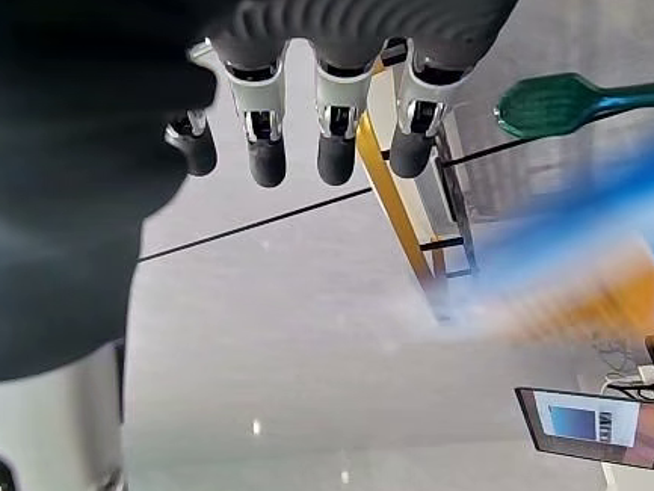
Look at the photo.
How far does point (426, 129) lie from the point of view of this shot?
A. 13.8 inches B. 7.0 inches
Answer:
B
i need the depth for point (404, 475)
A. 48.6 inches B. 104.3 inches C. 223.6 inches D. 22.7 inches
Answer:
A
Say the depth of point (647, 206).
A. 13.0 inches B. 26.1 inches C. 3.2 inches D. 6.5 inches
Answer:
D
Distance of point (160, 160) from the lens?
A. 2.6 inches B. 5.4 inches
Answer:
A
what depth is point (83, 330) at
A. 0.4 inches B. 1.4 inches C. 2.5 inches D. 0.8 inches
Answer:
C
How much distance separates the camera from point (58, 325)?
A. 4.4 inches B. 2.4 inches
Answer:
B
Tell me the distance between point (413, 64) and point (647, 206).
A. 2.6 inches B. 1.8 inches C. 3.6 inches
Answer:
C
From point (160, 160), how far is point (58, 325)?
A. 2.1 inches B. 1.5 inches C. 1.0 inches
Answer:
C
